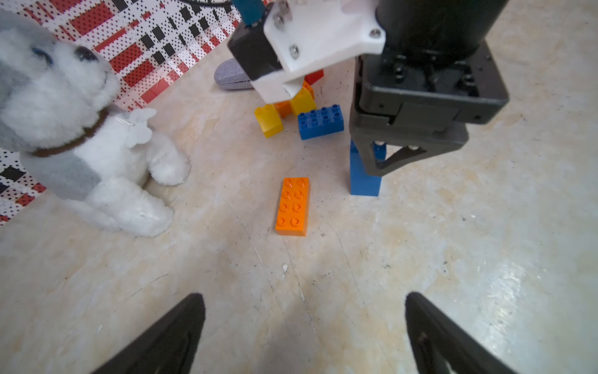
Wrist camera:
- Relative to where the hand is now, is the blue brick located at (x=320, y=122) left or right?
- Right.
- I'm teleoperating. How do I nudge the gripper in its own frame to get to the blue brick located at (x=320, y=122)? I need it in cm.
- Measured from the fingertips in the gripper's own frame, the blue brick located at (x=320, y=122) lies 3 centimetres right, 3 centimetres up and 24 centimetres forward.
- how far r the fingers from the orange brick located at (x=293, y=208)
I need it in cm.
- Close to 15 centimetres.
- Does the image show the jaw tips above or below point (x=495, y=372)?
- In the image, the jaw tips are above point (x=495, y=372).
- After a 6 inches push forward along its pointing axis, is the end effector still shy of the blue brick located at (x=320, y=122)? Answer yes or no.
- Yes
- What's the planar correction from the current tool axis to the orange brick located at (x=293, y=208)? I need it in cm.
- It's 1 centimetre to the left and 4 centimetres down in the gripper's frame.
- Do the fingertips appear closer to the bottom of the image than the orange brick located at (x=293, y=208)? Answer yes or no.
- Yes.
